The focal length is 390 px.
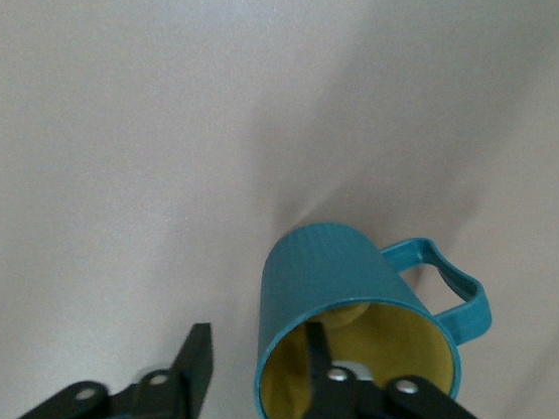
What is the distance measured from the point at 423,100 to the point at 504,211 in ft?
0.279

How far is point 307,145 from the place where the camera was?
224 mm

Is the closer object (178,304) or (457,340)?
(457,340)

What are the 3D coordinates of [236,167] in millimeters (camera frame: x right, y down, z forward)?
(-25, -24, 227)

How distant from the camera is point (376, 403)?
0.361 ft

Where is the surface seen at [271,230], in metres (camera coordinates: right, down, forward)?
(-0.005, 0.012, 0.237)

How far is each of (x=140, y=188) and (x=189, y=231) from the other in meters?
0.038

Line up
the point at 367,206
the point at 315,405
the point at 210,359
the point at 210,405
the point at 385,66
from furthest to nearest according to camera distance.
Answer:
the point at 210,405
the point at 367,206
the point at 385,66
the point at 210,359
the point at 315,405

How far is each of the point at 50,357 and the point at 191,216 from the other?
0.135 metres

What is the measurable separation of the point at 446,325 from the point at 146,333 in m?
0.181

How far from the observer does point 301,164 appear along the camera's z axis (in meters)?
0.227

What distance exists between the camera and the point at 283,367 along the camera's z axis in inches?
6.76

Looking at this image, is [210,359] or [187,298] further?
[187,298]

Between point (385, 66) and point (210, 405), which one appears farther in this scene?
point (210, 405)

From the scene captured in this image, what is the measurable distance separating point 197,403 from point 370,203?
14.6cm

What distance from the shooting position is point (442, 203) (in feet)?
0.762

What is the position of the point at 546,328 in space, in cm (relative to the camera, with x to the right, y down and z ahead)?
(18.0, 8.0, 26.0)

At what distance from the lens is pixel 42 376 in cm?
26.0

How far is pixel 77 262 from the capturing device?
0.238m

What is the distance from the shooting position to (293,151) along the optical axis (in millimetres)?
225

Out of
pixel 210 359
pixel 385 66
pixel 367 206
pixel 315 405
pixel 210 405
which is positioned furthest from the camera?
pixel 210 405

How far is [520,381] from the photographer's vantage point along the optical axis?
0.271 metres

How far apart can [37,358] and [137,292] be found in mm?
84
